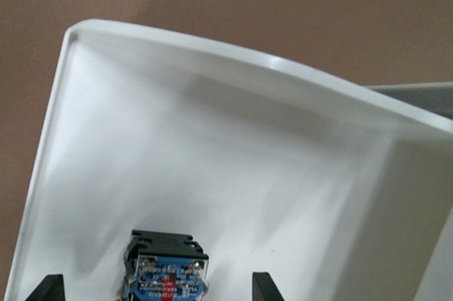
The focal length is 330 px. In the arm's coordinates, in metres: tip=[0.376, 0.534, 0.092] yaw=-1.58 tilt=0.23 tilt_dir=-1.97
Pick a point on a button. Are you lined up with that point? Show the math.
Button: at (163, 284)
Where the gripper would land: (158, 279)
Gap right in the image ~ 0.001 m
Gap up in the image ~ 0.004 m
Image right, in the arm's axes = (cos(yaw), sin(yaw)) = (cos(-1.58), sin(-1.58)) = (-0.009, -1.000)
Image up, in the arm's axes = (-sin(yaw), cos(yaw)) = (1.000, -0.009)
Move = gap right * image right + gap up * image up = 0.001 * (-0.009, -1.000) + 0.004 * (1.000, -0.009) = (0.004, -0.001) m
Goal = tip + move = (0.376, 0.534) + (0.004, -0.001) = (0.380, 0.533) m
Length of the move = sqrt(0.004**2 + (-0.001)**2) = 0.004 m
Lined up (within 0.02 m)? 0.004 < 0.02, so yes
